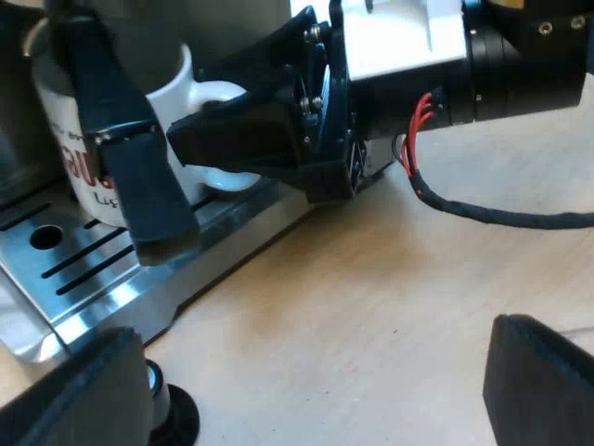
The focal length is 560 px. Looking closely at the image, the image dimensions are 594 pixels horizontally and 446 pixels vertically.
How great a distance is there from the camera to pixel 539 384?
9.7 cm

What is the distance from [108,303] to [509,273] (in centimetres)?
27.8

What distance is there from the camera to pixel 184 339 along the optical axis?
1.187 feet

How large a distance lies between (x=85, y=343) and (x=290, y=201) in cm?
16.0

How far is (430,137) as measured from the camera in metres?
0.510

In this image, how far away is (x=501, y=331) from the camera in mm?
112

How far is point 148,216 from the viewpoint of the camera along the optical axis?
0.176 meters

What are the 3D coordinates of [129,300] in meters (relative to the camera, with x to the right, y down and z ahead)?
(-0.098, 0.036, 0.318)

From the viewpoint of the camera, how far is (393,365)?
360 mm

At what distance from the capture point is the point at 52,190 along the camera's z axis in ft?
1.184

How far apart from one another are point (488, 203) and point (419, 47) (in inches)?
9.59

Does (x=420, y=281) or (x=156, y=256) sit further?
(x=420, y=281)

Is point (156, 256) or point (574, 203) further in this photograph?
point (574, 203)

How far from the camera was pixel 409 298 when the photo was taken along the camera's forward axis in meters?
0.394

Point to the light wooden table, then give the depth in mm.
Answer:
(371, 308), 388 mm

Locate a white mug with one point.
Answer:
(70, 139)

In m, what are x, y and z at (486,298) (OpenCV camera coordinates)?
(0.129, 0.043, 0.399)

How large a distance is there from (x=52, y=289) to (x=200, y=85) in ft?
0.458

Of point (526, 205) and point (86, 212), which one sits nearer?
point (86, 212)
